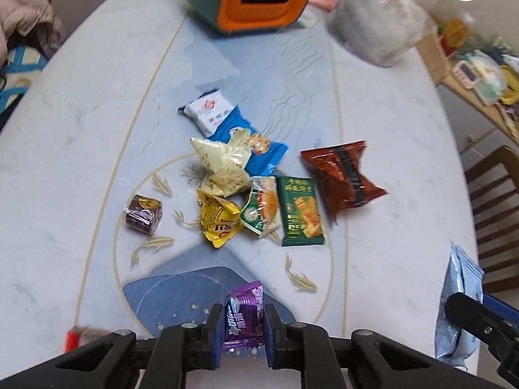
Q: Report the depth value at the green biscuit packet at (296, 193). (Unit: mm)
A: It's roughly 352 millimetres from the lens.
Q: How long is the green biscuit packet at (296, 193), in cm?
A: close to 8.3 centimetres
